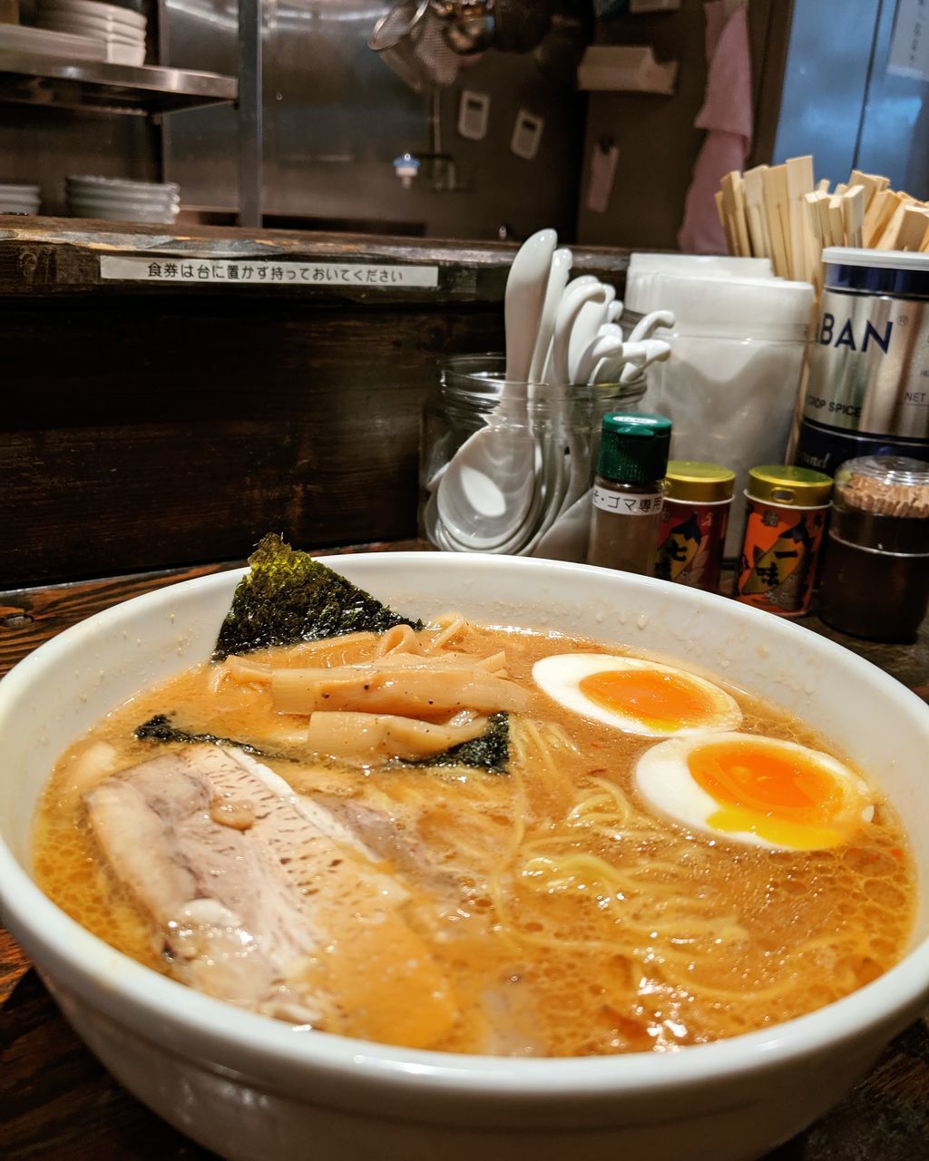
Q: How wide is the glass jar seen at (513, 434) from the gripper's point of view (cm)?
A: 11.4 centimetres.
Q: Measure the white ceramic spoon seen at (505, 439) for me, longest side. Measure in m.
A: 0.156 metres.
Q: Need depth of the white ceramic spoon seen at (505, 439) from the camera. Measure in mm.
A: 661 millimetres.
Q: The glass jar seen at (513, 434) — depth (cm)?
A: 65.9 centimetres.
